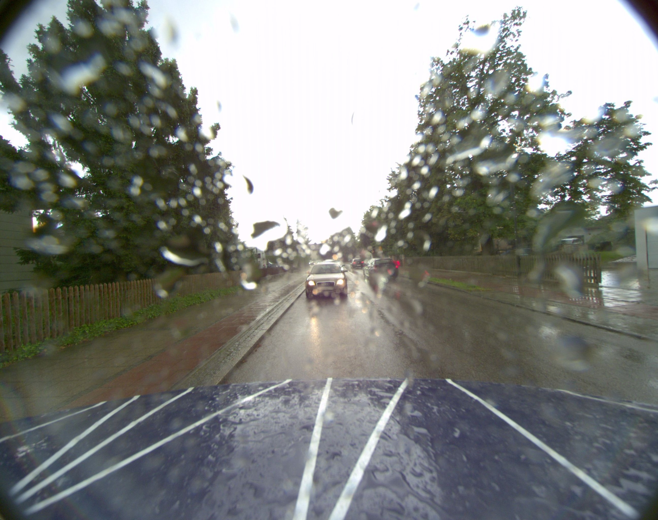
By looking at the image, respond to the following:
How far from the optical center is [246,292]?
12.8m

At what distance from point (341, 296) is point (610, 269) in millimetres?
12860

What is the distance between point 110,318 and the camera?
535cm

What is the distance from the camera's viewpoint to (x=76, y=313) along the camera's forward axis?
4.58m

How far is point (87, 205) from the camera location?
606cm

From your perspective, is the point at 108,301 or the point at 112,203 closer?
the point at 108,301

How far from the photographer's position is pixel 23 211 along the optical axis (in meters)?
6.14

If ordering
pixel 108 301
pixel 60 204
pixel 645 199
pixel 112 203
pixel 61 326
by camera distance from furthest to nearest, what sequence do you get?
pixel 645 199
pixel 60 204
pixel 112 203
pixel 108 301
pixel 61 326

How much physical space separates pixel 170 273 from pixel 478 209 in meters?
17.2

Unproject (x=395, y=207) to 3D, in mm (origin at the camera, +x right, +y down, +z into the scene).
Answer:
(6767, -5699, 23959)

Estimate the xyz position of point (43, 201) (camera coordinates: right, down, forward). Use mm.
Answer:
(-7255, -1539, 5852)

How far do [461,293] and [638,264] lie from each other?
7997 millimetres

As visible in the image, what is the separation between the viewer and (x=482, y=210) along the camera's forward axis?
13.8 metres

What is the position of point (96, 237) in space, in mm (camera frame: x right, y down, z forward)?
(-5690, -606, 5627)

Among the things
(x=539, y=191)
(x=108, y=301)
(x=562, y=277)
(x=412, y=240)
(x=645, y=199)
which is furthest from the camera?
(x=412, y=240)

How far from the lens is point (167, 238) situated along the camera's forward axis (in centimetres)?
753

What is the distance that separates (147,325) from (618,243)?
32318mm

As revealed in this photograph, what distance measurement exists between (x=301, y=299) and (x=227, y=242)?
6.17 m

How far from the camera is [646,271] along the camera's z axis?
9713 millimetres

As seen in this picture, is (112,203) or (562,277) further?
(562,277)

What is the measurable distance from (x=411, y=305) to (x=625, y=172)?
45.6ft

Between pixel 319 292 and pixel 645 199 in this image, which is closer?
pixel 319 292

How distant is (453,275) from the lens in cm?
1525
